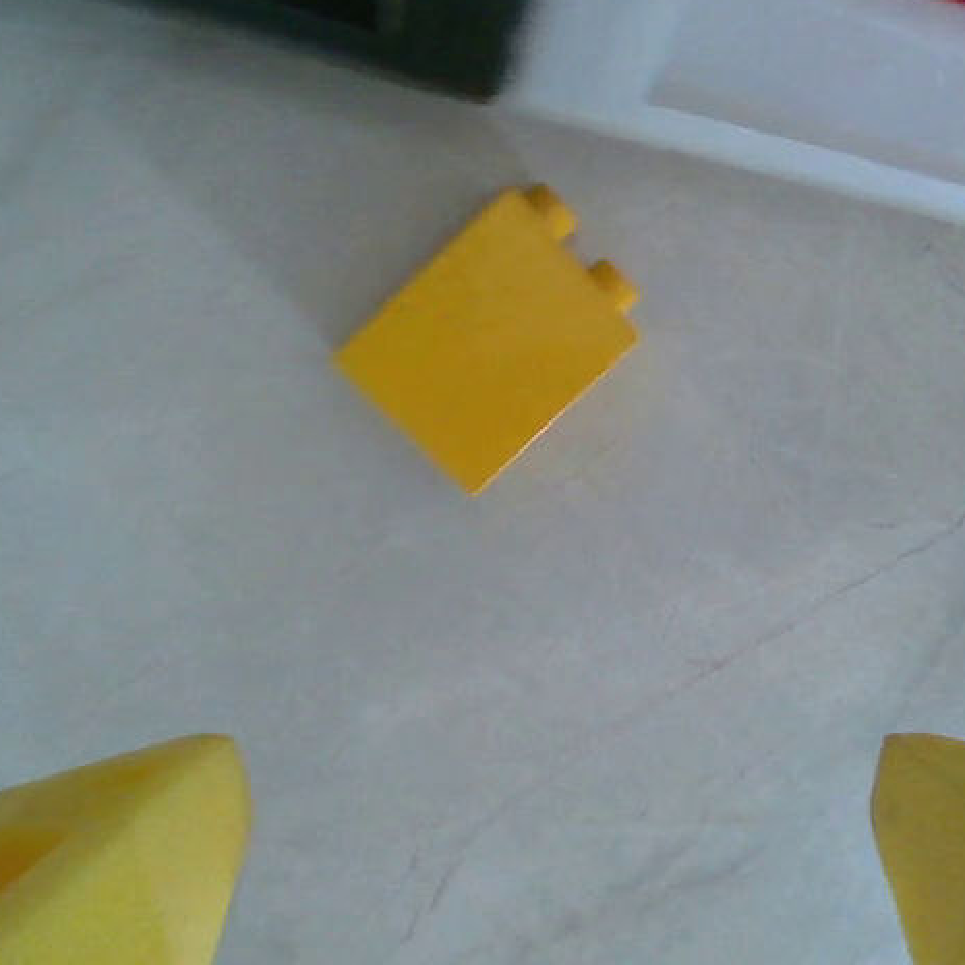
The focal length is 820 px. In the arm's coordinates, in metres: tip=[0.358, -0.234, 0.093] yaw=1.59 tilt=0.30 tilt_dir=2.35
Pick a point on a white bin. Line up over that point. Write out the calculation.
White bin: pixel (856, 88)
Spot straight below the gripper: (481, 575)
Error right in the image ≈ 0.046 m
Error up in the image ≈ 0.078 m
Image right, in the arm's axes = (cos(yaw), sin(yaw)) = (cos(1.59), sin(1.59)) = (-0.019, 1.000)
Image up, in the arm's axes = (-sin(yaw), cos(yaw)) = (-1.000, -0.019)
Move = error right × image right + error up × image up = 0.046 × (-0.019, 1.000) + 0.078 × (-1.000, -0.019) = (-0.079, 0.045) m
New position = tip + move = (0.358, -0.234) + (-0.079, 0.045) = (0.279, -0.189) m
Distance to move = √((-0.079)² + 0.045²) = 0.091 m
Lined up before moving (within 0.02 m)? 0.091 ≥ 0.02, so no
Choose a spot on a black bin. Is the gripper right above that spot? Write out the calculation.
Black bin: pixel (419, 25)
Spot straight below the gripper: (481, 575)
Error right in the image ≈ -0.009 m
Error up in the image ≈ 0.084 m
Image right, in the arm's axes = (cos(yaw), sin(yaw)) = (cos(1.59), sin(1.59)) = (-0.019, 1.000)
Image up, in the arm's axes = (-sin(yaw), cos(yaw)) = (-1.000, -0.019)
Move = error right × image right + error up × image up = -0.009 × (-0.019, 1.000) + 0.084 × (-1.000, -0.019) = (-0.084, -0.011) m
New position = tip + move = (0.358, -0.234) + (-0.084, -0.011) = (0.274, -0.245) m
Distance to move = √((-0.084)² + (-0.011)²) = 0.085 m
Lined up (within 0.02 m)? 0.085 ≥ 0.02, so no
